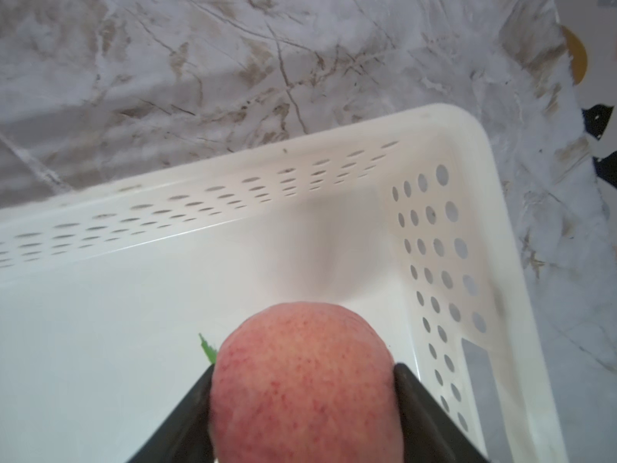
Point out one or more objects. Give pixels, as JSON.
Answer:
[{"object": "white basket", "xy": [184, 200]}]

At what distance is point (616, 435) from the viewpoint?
182mm

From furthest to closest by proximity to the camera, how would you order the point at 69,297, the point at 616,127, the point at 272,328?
1. the point at 616,127
2. the point at 69,297
3. the point at 272,328

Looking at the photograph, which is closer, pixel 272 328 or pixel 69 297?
pixel 272 328

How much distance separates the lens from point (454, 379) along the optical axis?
0.14 m

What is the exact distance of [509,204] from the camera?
182 millimetres

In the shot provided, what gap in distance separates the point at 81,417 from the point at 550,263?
32.5 centimetres

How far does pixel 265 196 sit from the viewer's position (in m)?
0.14

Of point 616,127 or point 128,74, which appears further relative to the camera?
point 616,127

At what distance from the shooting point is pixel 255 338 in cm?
8.2

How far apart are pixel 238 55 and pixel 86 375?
0.22 meters

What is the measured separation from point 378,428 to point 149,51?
22.8 cm

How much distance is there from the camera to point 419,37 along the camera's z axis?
18.1cm

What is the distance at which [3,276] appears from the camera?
15.3 cm

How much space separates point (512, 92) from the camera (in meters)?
0.18

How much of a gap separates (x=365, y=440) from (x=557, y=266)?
0.649ft

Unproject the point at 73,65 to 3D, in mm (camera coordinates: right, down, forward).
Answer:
(-154, -102, 169)

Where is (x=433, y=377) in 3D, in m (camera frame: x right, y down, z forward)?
(0.079, 0.086, 0.164)
